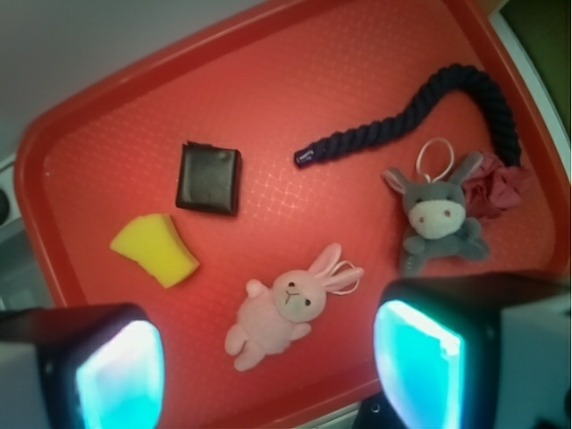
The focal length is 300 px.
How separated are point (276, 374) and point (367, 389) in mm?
68

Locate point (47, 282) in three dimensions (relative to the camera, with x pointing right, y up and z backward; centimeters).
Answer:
(-17.6, -5.0, -22.0)

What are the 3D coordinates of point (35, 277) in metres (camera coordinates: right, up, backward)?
(-0.206, -0.051, -0.242)

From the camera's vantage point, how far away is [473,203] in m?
0.19

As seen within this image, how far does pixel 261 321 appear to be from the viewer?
196 millimetres

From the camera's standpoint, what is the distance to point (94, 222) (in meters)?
0.23

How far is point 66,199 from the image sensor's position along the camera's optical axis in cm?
23.5

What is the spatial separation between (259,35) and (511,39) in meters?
0.22

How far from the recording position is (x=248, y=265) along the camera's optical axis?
226mm

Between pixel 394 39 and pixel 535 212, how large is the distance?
0.18 meters

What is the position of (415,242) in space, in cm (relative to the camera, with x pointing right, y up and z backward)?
(9.5, -1.6, -19.3)

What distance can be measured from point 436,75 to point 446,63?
2.4 centimetres

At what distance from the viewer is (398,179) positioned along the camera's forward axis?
210 mm

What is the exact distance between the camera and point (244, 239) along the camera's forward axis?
0.744ft

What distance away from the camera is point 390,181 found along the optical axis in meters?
0.22

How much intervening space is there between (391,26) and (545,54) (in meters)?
0.14

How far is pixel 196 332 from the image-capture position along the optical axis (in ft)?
0.75

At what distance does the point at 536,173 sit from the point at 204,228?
271 mm
